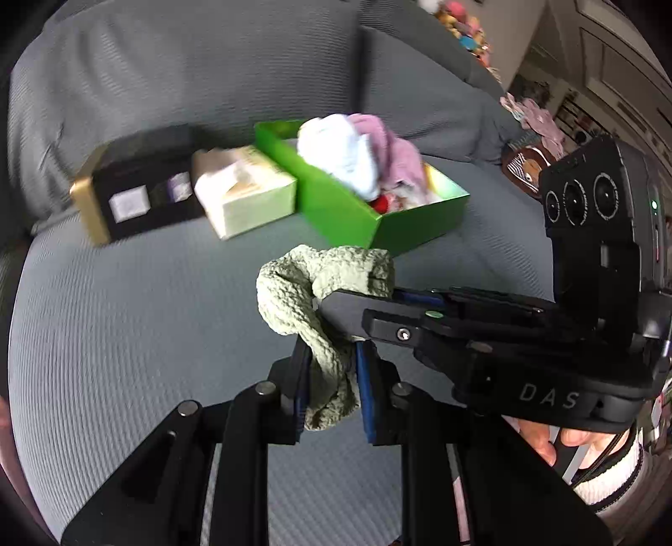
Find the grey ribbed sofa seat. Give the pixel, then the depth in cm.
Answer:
[126,336], 16.1 cm

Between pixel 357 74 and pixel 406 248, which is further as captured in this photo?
pixel 357 74

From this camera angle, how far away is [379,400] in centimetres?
7.5

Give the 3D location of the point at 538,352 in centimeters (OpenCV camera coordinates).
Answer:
(7.1, 2.7, 6.7)

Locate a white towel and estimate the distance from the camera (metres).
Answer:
[336, 151], 0.244 metres

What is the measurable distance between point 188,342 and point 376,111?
1.987 ft

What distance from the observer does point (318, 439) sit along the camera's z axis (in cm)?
15.5

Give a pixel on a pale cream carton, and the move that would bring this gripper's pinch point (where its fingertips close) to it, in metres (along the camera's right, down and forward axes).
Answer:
(248, 193), offset (-0.088, -0.116, 0.109)

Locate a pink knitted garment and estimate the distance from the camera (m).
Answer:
[395, 155], 0.306 m

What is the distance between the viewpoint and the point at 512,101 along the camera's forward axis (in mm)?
1051

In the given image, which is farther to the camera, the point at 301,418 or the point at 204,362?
the point at 204,362

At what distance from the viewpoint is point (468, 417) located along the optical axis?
0.209 feet

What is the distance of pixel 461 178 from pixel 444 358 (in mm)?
733

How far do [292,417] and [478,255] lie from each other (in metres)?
0.41

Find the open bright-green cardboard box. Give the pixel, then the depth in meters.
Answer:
(378,222), 0.217 meters

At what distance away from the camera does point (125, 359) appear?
0.15m

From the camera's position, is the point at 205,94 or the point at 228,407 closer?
the point at 228,407

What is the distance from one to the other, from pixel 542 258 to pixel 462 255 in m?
0.38

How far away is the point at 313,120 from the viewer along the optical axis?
9.26 inches

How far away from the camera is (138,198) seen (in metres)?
0.20

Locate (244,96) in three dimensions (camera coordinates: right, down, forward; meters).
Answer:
(-0.135, -0.263, 0.296)

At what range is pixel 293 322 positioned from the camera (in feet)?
0.34
